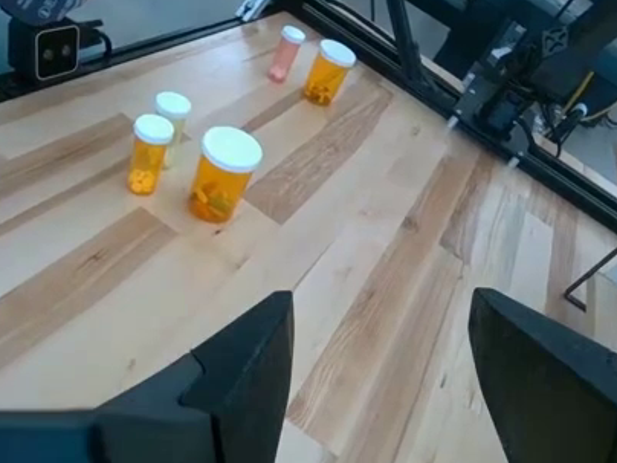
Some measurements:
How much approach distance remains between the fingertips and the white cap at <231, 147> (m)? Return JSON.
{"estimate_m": 0.268}
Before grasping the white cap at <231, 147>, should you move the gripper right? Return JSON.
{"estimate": false}
